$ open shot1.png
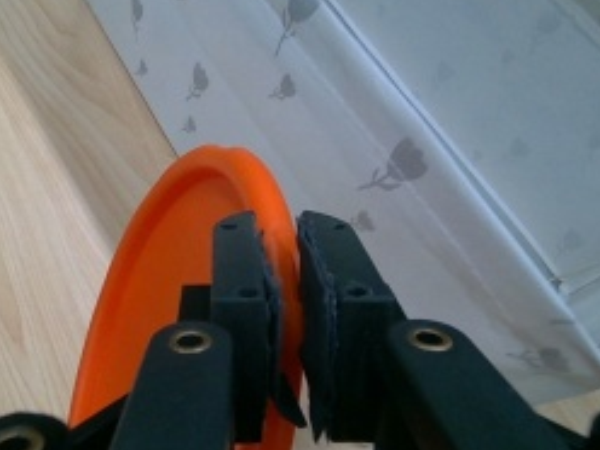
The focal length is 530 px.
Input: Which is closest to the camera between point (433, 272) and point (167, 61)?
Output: point (433, 272)
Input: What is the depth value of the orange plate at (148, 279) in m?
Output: roughly 0.217 metres
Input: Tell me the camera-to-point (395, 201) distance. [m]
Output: roughly 0.247 metres
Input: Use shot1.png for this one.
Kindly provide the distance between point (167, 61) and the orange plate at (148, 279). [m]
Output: roughly 0.209 metres
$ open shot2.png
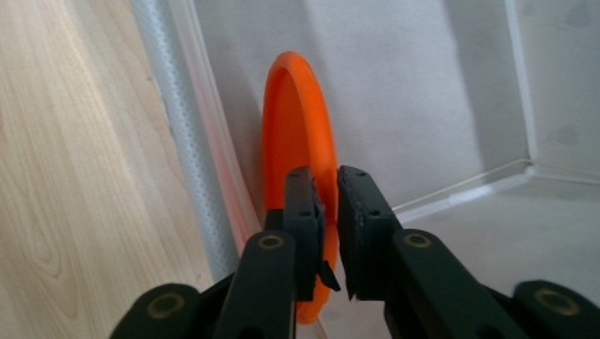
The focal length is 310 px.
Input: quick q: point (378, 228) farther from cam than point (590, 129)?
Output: nope
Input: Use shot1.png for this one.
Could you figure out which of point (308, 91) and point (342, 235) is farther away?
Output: point (308, 91)
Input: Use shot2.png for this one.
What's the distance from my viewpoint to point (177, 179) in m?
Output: roughly 0.250 metres
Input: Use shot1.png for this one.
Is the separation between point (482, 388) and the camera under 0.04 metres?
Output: nope
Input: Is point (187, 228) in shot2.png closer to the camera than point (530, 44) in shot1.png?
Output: yep
